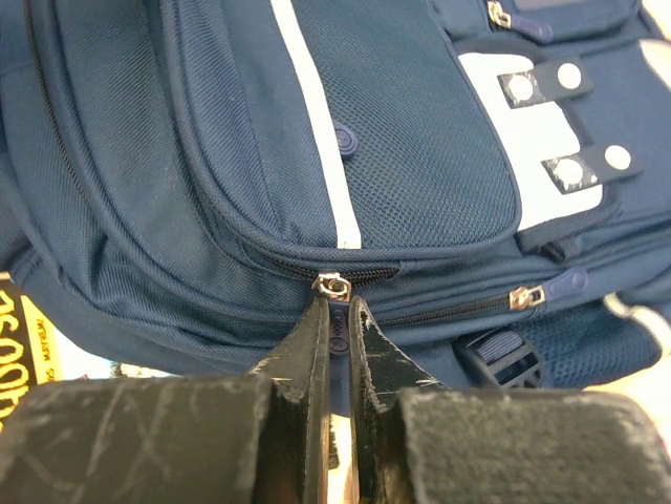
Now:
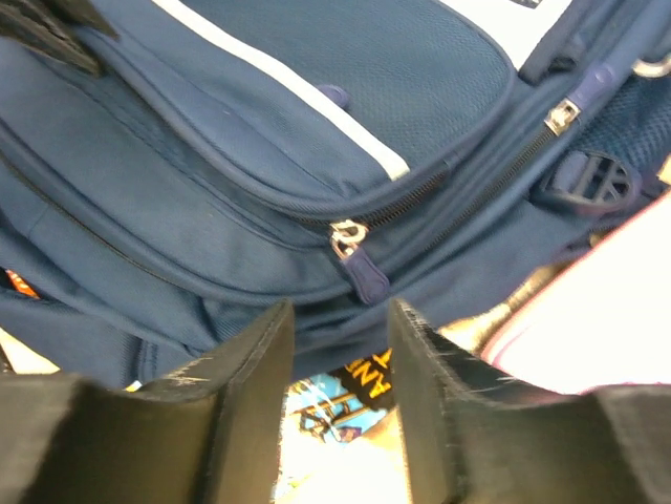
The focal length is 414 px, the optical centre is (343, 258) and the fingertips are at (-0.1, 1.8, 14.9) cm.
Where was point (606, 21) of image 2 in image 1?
[607, 243]
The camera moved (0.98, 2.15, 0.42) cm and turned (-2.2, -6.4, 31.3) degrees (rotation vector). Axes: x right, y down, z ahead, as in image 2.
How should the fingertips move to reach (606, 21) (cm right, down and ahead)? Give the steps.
Same point in image 1: (607, 243)
Lens distortion: small
Corrected for the turn = (607, 243) rotated by (2.2, 6.4, -31.3) degrees = (621, 66)
Shift in y = 66 - 21 = 45 px
Pixels from centre = 66 - 258 = -192 px
Depth = (focal length * move down - pixels from centre * move ahead) / shift = (414 * 2.15 - (-192) * 0.42) / 45 = (890.1 - (-80.64)) / 45 = 970.74 / 45 = 21.6 cm
Right of the camera ≈ 13.9 cm
Down from the camera ≈ -12.6 cm
From the fingertips = (right, down, depth) - fingertips = (13.9, -12.6, 21.6) - (-0.1, 1.8, 14.9) = (14.0, -14.4, 6.7) cm
Between the fingers? no
